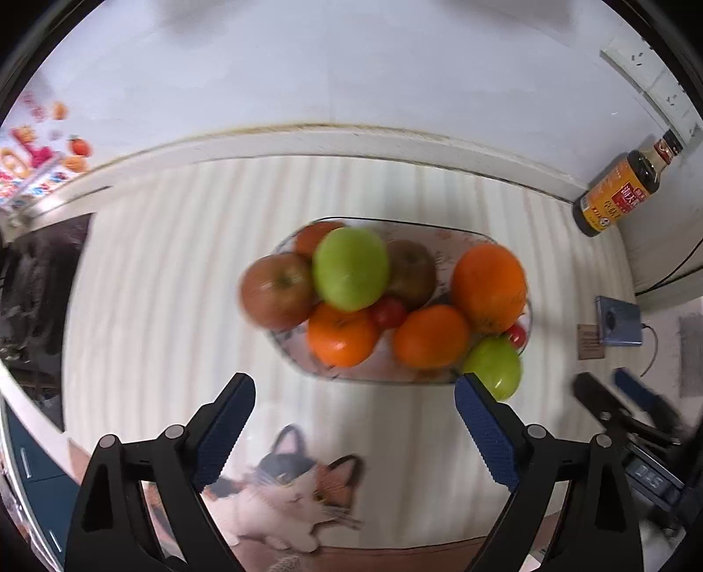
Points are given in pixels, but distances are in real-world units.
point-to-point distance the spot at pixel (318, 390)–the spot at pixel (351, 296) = 11.5 centimeters
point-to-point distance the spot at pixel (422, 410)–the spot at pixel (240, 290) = 20.4 centimeters
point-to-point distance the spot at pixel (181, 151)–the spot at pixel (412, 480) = 51.3 centimeters
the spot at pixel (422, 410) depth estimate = 24.8 centimeters
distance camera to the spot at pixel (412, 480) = 22.9 centimeters
